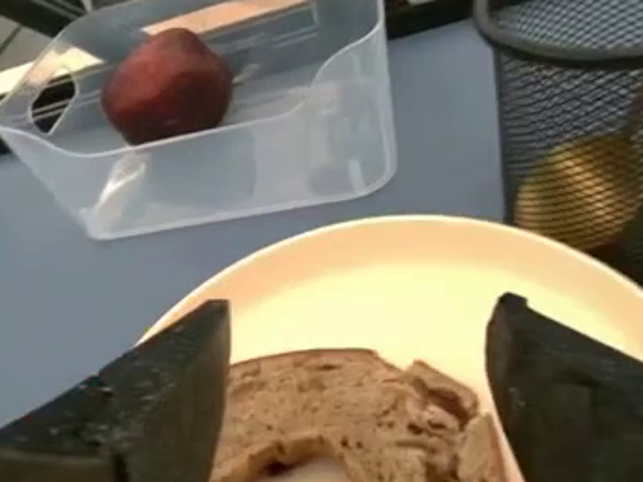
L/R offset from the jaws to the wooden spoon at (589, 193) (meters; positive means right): 0.08
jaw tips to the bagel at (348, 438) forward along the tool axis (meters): 0.04
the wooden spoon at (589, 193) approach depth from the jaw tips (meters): 0.09
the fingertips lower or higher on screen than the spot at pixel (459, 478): higher
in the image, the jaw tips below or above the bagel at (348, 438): above
